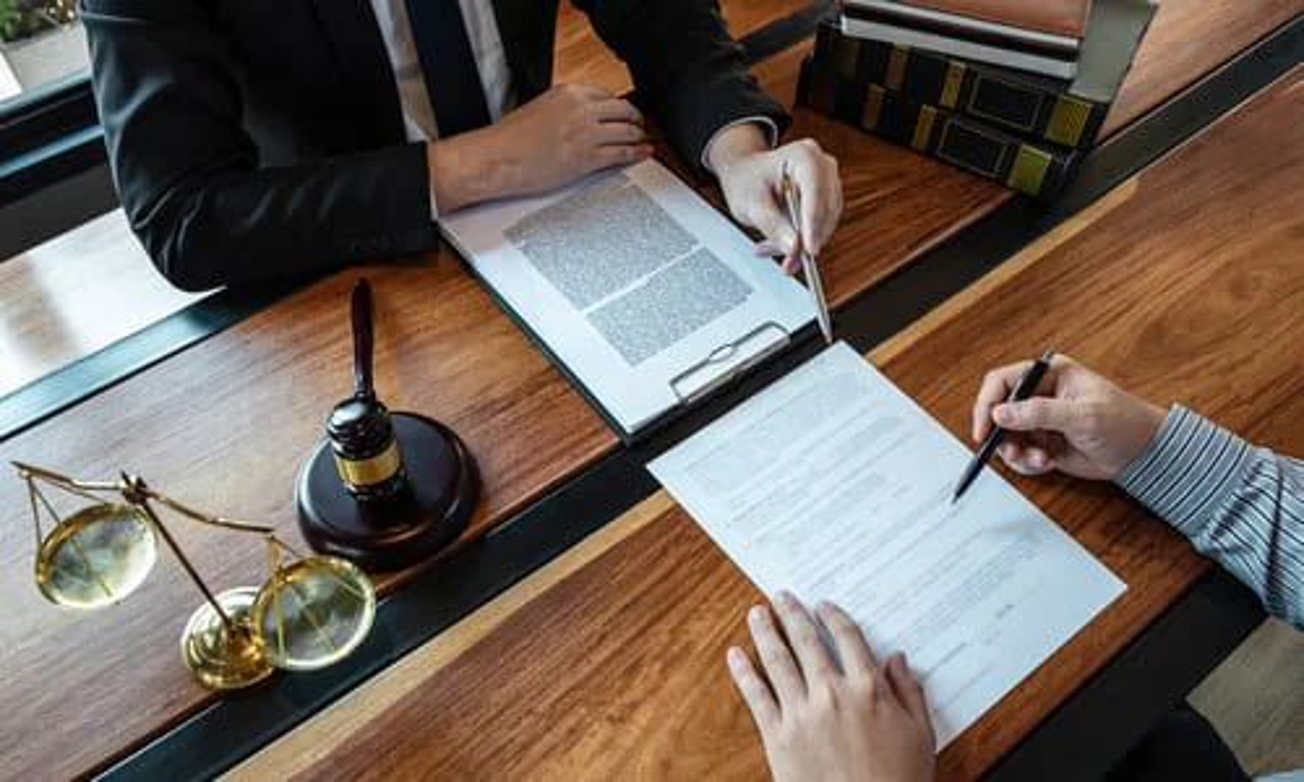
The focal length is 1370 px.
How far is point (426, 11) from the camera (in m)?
1.05
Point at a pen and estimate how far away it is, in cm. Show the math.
Position in the image: (807, 256)
Opposite edges: (783, 170), (830, 342)
Apparent size = √((830 − 783)² + (342 − 170)²) = 178 px
Physical size ≈ 12.6 cm
Distance from the camera = focal length × physical size ÷ apparent size = 1370 × 12.6 ÷ 178 = 97.0 cm
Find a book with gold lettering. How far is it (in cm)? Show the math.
Position in the image: (966, 87)
Opposite edges: (817, 45), (1101, 123)
Apparent size = √((1101 − 817)² + (123 − 45)²) = 295 px
Physical size ≈ 21.7 cm
Distance from the camera = focal length × physical size ÷ apparent size = 1370 × 21.7 ÷ 295 = 100.8 cm
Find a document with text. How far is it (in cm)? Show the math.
Position in the image: (890, 530)
Opposite edges: (718, 420), (1062, 645)
Apparent size = √((1062 − 718)² + (645 − 420)²) = 411 px
Physical size ≈ 25.4 cm
Distance from the camera = focal length × physical size ÷ apparent size = 1370 × 25.4 ÷ 411 = 84.7 cm
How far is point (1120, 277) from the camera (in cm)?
98.5
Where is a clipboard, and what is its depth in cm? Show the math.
Position in the image: (624, 337)
Opposite edges: (439, 228), (786, 347)
Apparent size = √((786 − 439)² + (347 − 228)²) = 367 px
Physical size ≈ 25.4 cm
Distance from the camera = focal length × physical size ÷ apparent size = 1370 × 25.4 ÷ 367 = 94.8 cm
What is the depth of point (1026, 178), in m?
1.03
